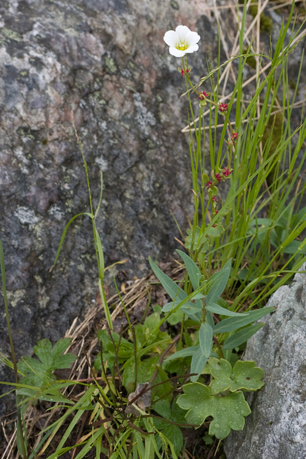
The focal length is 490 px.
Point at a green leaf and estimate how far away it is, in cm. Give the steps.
Position in the image: (214, 409)
Endpoints: (179, 396), (243, 420)
Apparent size = sqrt((243 - 179)^2 + (420 - 396)^2) = 68 px
True size ≈ 4.7 cm
Depth = focal length * true size / apparent size = 490 * 4.7 / 68 = 33.9 cm
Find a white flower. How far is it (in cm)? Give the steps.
Position in the image: (182, 41)
Endpoints: (164, 40), (197, 41)
Apparent size = sqrt((197 - 164)^2 + (41 - 40)^2) = 33 px
True size ≈ 2.2 cm
Depth = focal length * true size / apparent size = 490 * 2.2 / 33 = 32.7 cm
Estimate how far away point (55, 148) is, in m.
0.429
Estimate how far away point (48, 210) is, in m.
0.420
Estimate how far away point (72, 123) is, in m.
0.429
